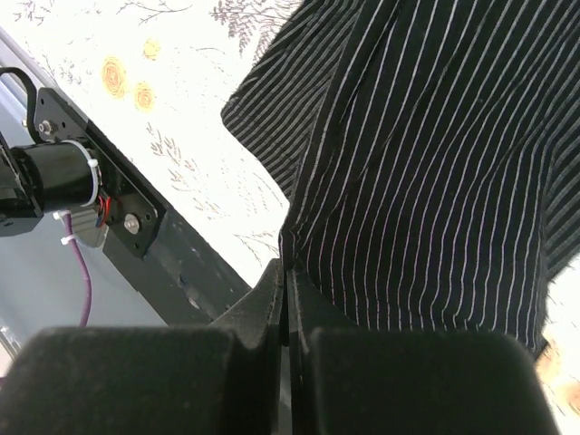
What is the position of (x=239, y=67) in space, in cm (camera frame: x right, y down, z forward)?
(-3.4, -10.4, 23.9)

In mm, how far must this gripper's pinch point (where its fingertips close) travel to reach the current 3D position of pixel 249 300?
53

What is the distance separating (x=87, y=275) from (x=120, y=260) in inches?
2.70

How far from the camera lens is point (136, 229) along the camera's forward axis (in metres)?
0.336

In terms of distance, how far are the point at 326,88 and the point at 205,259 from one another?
0.580 ft

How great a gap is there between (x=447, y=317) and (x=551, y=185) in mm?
87

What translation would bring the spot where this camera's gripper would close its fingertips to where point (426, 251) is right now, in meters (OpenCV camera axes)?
(0.078, -0.002, 0.051)

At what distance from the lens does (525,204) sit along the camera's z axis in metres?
0.174

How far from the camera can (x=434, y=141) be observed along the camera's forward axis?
7.18 inches

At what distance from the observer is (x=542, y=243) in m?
0.174

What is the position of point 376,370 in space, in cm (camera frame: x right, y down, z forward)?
(0.8, 1.3, 3.2)

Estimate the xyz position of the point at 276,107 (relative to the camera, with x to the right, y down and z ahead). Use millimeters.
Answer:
(-9, -74, 229)

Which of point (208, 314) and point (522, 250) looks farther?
point (208, 314)

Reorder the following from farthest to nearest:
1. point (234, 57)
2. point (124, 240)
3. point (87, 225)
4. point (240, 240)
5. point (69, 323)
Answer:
1. point (69, 323)
2. point (87, 225)
3. point (124, 240)
4. point (240, 240)
5. point (234, 57)

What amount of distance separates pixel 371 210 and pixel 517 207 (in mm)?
72

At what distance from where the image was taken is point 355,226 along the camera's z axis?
20.7cm

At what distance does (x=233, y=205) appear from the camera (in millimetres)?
274

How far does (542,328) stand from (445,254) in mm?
61

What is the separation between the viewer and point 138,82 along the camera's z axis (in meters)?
0.293

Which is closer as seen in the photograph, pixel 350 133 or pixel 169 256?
pixel 350 133

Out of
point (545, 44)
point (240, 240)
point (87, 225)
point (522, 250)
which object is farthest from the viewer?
point (87, 225)

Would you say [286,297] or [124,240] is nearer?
[286,297]

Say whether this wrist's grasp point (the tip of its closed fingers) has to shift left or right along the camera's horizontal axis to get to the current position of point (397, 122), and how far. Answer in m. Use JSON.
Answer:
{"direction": "right", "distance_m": 0.057}

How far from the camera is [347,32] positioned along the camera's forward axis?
19.6cm

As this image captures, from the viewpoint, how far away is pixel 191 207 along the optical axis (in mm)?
298

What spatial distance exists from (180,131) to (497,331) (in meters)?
0.255

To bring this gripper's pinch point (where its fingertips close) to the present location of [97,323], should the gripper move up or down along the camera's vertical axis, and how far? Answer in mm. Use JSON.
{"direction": "down", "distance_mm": 108}
